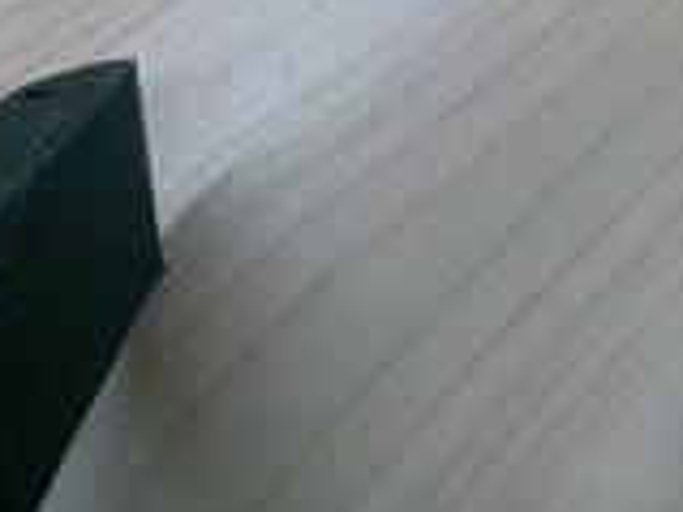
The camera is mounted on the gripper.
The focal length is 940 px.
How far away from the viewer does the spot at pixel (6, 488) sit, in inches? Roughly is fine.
approximately 3in
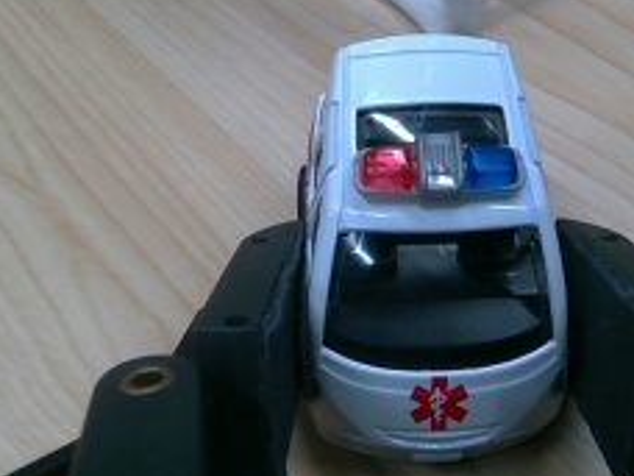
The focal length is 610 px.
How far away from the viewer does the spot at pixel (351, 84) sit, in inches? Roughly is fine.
approximately 3in
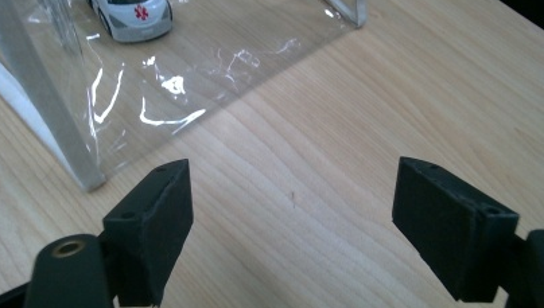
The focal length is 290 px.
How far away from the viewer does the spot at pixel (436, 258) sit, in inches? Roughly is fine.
approximately 3in
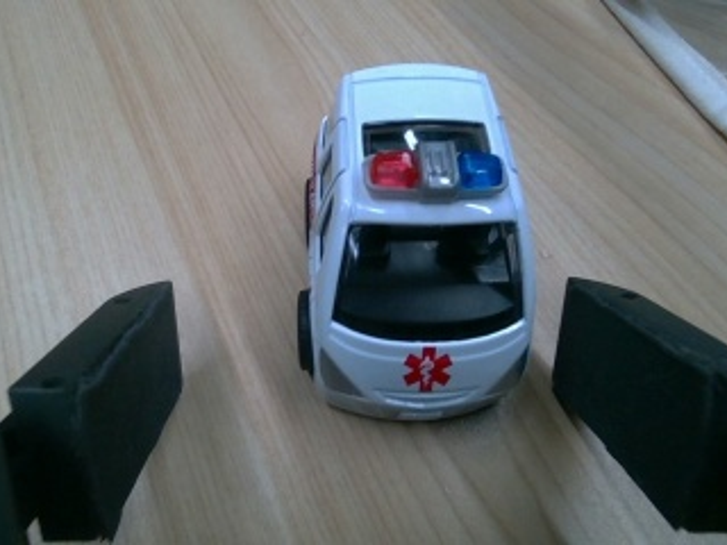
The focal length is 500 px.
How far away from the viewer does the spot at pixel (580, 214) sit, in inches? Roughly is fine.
approximately 5in
